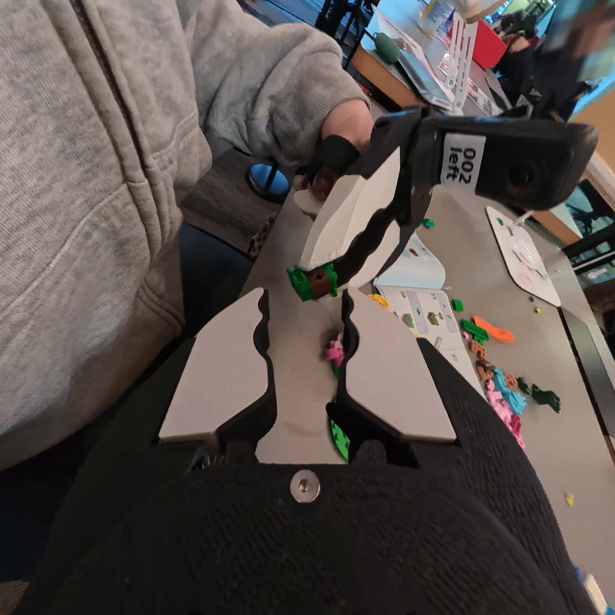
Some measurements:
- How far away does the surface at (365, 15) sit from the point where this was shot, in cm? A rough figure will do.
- Approximately 228 centimeters.
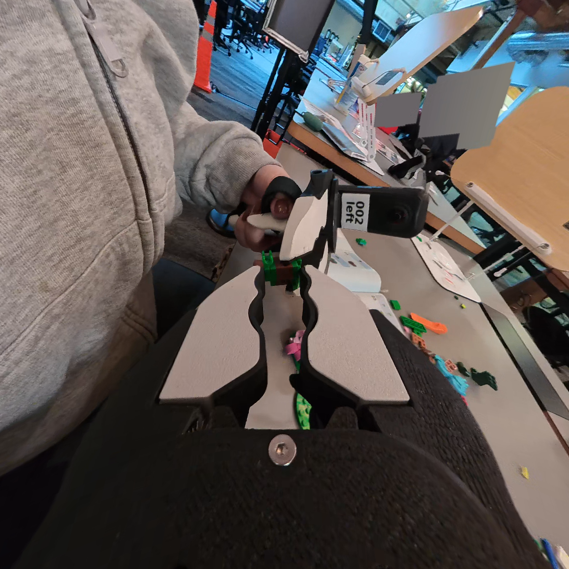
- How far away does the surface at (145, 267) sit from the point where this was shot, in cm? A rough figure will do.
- Approximately 17 centimeters.
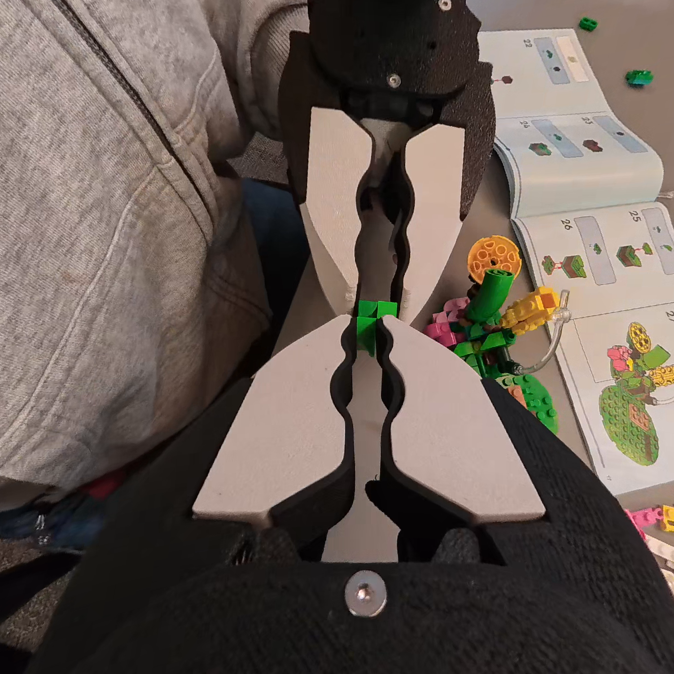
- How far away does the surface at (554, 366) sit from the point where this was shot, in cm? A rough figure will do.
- Approximately 23 centimeters.
